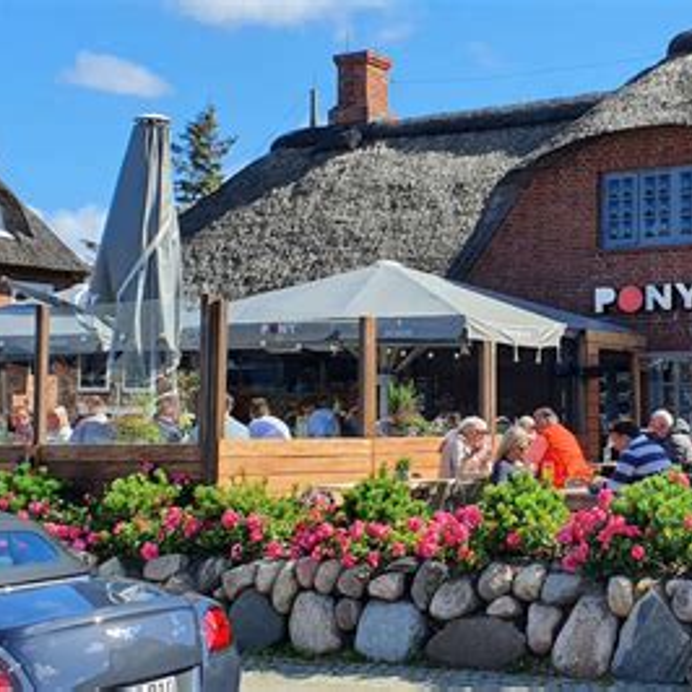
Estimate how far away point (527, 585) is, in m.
8.398
